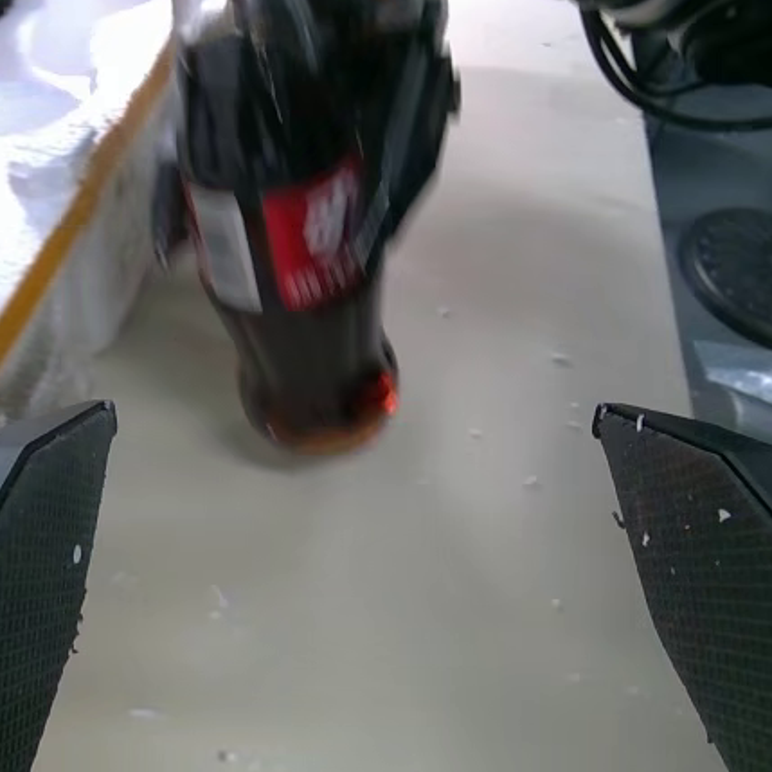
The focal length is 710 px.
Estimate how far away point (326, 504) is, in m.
0.254
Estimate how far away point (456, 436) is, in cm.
27.5
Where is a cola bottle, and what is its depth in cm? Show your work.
Location: (269, 144)
Endpoints: (189, 210), (363, 180)
Size in pixels = sqrt((363 - 189)^2 + (210 - 180)^2) = 177 px
Real size ≈ 4.3 cm
Distance = focal length * real size / size in pixels = 710 * 4.3 / 177 = 17.2 cm
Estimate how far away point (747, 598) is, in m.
0.070
